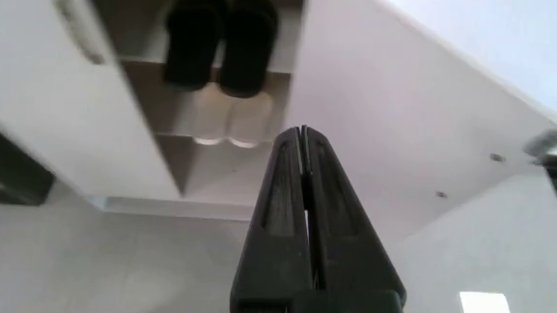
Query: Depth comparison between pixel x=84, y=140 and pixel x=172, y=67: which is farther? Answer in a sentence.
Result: Between pixel x=84, y=140 and pixel x=172, y=67, the greater distance from the camera belongs to pixel x=84, y=140.
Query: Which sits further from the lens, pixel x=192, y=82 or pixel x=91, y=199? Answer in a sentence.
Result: Of pixel x=91, y=199 and pixel x=192, y=82, the one with the larger depth is pixel x=91, y=199.
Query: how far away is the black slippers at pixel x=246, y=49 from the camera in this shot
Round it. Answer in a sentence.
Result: The distance between the lens and the black slippers at pixel x=246, y=49 is 0.50 meters.
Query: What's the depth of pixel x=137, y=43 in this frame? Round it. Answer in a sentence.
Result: The scene depth at pixel x=137, y=43 is 0.50 meters.
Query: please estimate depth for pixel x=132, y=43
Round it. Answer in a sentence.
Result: Pixel x=132, y=43 is at a depth of 0.50 meters.
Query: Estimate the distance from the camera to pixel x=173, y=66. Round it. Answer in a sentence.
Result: The image puts pixel x=173, y=66 at a depth of 0.48 meters.
